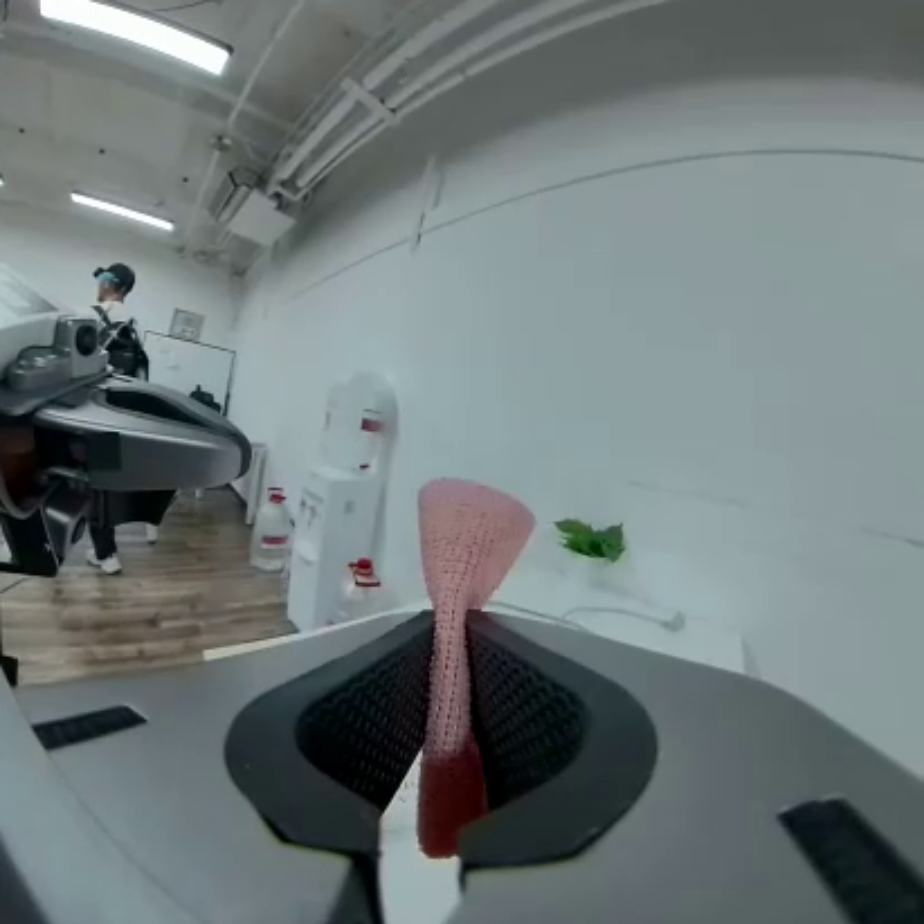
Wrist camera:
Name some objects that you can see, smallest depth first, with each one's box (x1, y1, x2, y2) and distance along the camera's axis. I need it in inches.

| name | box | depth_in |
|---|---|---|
| green leafy plant | [555, 519, 627, 564] | 34.9 |
| white water dispenser | [288, 373, 396, 629] | 56.9 |
| whiteboard | [144, 330, 236, 407] | 134.7 |

